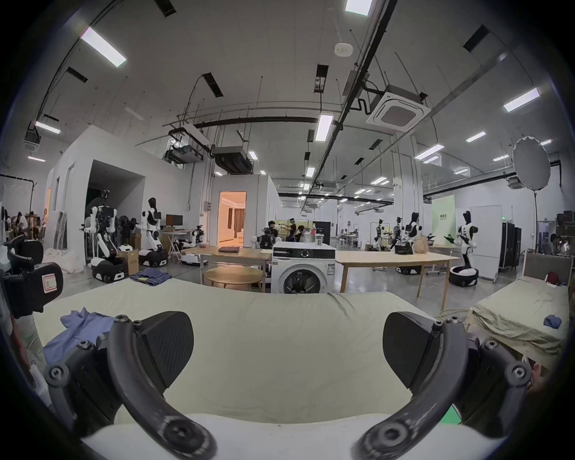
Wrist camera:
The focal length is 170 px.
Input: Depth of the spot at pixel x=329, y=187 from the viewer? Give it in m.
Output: 8.33
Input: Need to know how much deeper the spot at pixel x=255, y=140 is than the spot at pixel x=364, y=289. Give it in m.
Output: 4.64
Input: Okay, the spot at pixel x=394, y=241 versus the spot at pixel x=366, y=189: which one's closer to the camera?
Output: spot at pixel x=394, y=241
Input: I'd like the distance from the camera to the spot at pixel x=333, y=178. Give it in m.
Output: 8.86
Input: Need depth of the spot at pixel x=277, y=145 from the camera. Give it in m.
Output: 7.97
